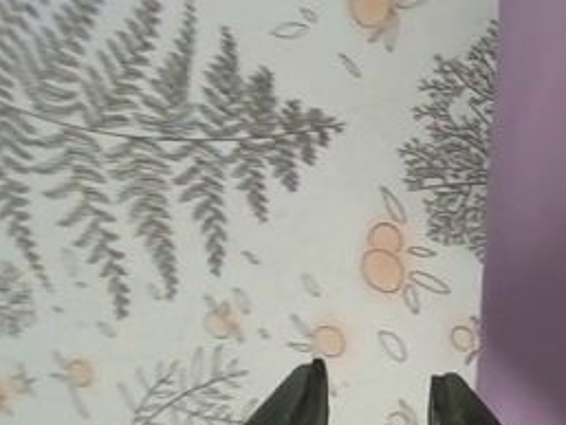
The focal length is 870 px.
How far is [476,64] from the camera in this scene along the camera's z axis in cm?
18.2

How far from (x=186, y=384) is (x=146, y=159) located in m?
0.062

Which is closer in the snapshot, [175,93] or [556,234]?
[556,234]

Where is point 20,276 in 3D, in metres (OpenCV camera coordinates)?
(-0.078, 0.020, 0.272)

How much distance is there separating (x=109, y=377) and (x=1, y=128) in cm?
8.0

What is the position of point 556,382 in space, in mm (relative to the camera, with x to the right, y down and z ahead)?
(59, 37, 181)

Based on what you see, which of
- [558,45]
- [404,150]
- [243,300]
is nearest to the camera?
[558,45]

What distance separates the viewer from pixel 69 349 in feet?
0.864

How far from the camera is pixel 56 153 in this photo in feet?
0.840

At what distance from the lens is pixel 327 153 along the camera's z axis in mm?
205

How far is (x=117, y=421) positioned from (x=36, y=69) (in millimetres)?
103

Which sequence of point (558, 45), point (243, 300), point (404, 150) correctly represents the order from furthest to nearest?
point (243, 300) → point (404, 150) → point (558, 45)

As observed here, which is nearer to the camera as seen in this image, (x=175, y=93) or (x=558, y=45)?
(x=558, y=45)

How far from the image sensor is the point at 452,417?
11.4 cm

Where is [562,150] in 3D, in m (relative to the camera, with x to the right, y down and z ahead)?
(0.057, -0.013, 0.173)

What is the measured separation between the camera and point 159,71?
0.231 m

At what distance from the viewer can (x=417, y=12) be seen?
188 millimetres

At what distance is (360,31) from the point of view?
7.74 inches

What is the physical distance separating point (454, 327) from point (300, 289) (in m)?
0.042

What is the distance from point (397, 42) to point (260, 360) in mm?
87

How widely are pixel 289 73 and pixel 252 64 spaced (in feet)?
0.036

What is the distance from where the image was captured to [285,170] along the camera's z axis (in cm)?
21.2
